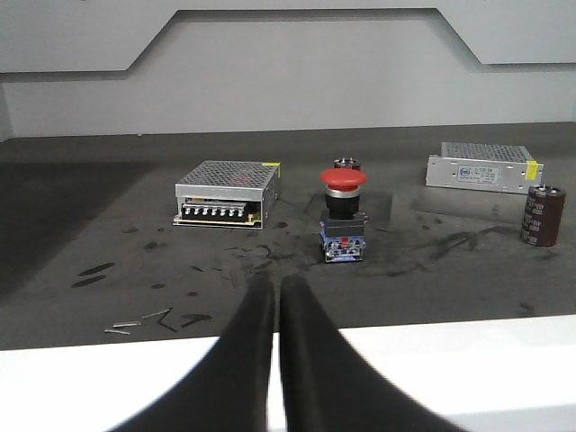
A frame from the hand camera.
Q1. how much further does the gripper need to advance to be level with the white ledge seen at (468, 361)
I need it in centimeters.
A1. 8.9

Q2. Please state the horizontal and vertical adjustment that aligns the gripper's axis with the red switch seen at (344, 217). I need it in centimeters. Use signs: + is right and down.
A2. [6.1, 8.4]

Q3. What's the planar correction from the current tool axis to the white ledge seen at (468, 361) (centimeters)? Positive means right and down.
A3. [10.3, 9.8]

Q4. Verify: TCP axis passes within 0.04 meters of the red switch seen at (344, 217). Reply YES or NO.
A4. NO

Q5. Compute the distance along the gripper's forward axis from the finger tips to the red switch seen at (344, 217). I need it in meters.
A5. 0.245

